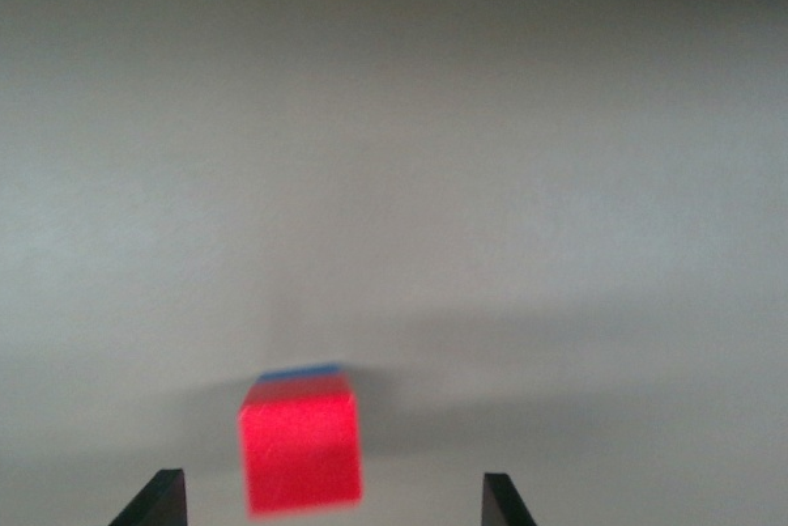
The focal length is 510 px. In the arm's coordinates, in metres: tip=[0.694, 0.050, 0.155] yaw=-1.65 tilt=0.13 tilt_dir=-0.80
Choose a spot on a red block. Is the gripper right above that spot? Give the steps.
Red block: pixel (298, 420)
Where the gripper would land: (335, 434)
Offset right in the picture ≈ -0.016 m
Offset up in the picture ≈ 0.007 m
Picture right, in the arm's axes = (cos(yaw), sin(yaw)) = (cos(-1.65), sin(-1.65)) = (-0.079, -0.997)
Picture up, in the arm's axes = (-sin(yaw), cos(yaw)) = (0.997, -0.079)
Move = offset right * picture right + offset up * picture up = -0.016 * (-0.079, -0.997) + 0.007 * (0.997, -0.079) = (0.008, 0.015) m
Goal = tip + move = (0.694, 0.050) + (0.008, 0.015) = (0.702, 0.065) m
Length of the move = sqrt(0.008^2 + 0.015^2) = 0.017 m
Lined up (within 0.02 m)? 0.017 < 0.02, so yes
